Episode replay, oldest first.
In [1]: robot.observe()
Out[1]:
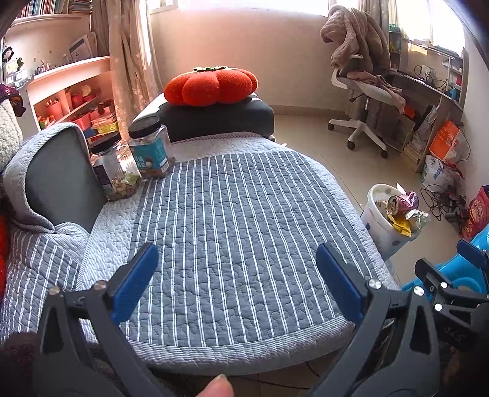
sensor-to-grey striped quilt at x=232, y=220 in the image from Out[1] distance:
39.4 cm.
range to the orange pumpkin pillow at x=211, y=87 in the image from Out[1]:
53.7 cm.
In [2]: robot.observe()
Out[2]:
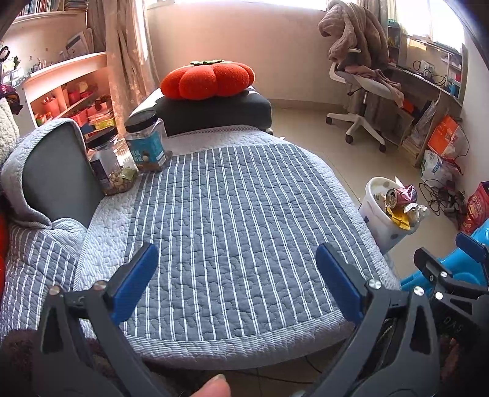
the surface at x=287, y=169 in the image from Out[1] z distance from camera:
52.0 cm.
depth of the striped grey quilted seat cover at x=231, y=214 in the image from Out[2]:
39.2 cm.
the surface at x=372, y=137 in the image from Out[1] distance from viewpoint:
116.4 cm.
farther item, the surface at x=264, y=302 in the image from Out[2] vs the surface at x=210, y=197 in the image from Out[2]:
The surface at x=210, y=197 in the image from Out[2].
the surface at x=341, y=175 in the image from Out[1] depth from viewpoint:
94.8 cm.
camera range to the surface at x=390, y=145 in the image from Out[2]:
121.1 cm.
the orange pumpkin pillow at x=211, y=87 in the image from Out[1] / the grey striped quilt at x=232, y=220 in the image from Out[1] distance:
42.9 cm.
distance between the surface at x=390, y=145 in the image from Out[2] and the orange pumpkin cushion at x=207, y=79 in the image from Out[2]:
161.9 cm.
